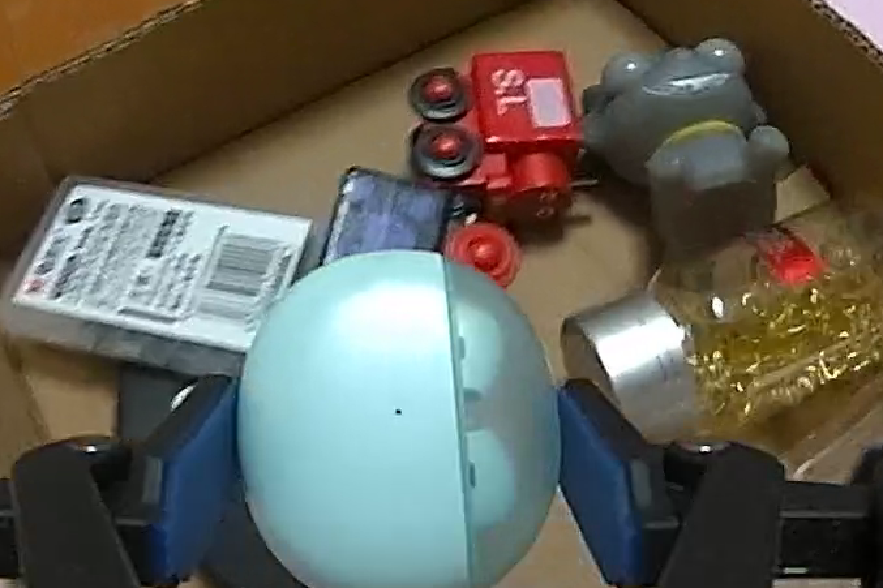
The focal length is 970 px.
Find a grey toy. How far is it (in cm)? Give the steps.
Position in the image: (676, 119)
Opposite edges: (620, 176), (760, 106)
Apparent size = √((760 - 620)² + (176 - 106)²) = 157 px
Physical size ≈ 4.5 cm
Distance = focal length × physical size / apparent size = 970 × 4.5 / 157 = 27.8 cm
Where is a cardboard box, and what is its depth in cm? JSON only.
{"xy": [270, 84], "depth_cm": 30.9}
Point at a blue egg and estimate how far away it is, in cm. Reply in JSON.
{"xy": [394, 389], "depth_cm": 13.6}
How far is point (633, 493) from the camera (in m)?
0.108
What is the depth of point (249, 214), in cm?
27.3
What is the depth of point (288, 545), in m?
0.135
